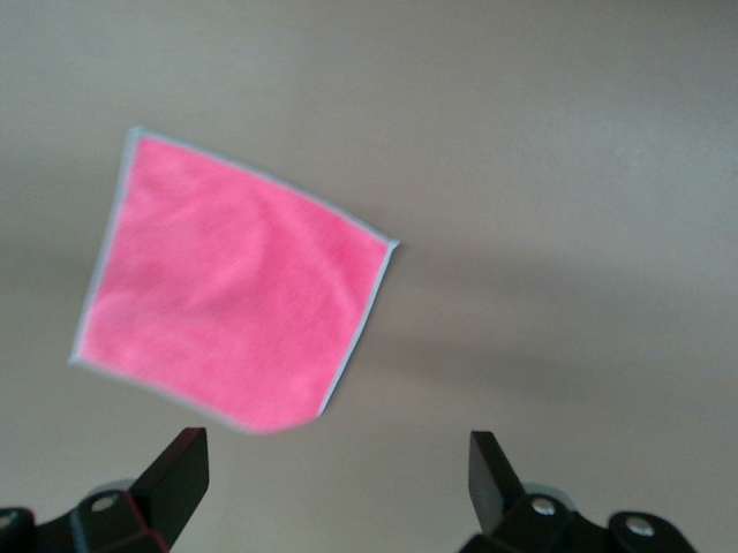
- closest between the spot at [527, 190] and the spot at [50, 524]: the spot at [50, 524]
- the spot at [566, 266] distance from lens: 40 centimetres
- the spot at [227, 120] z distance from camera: 37 centimetres
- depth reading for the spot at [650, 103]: 37 centimetres
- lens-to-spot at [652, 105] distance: 37 centimetres
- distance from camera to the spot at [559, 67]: 36 centimetres
